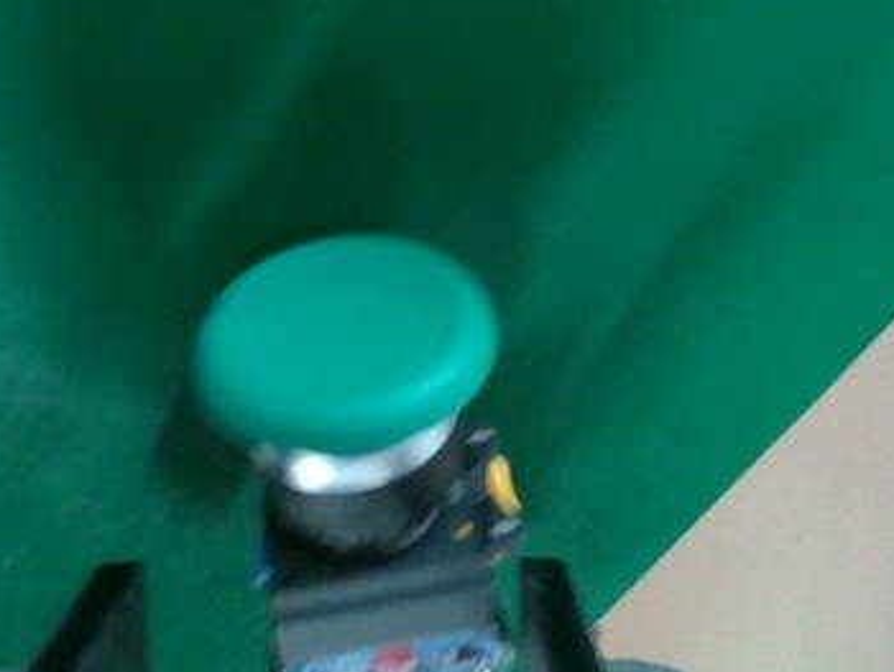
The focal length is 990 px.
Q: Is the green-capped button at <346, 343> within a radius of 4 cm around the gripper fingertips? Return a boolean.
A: False
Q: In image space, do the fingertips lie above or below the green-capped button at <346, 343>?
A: Below
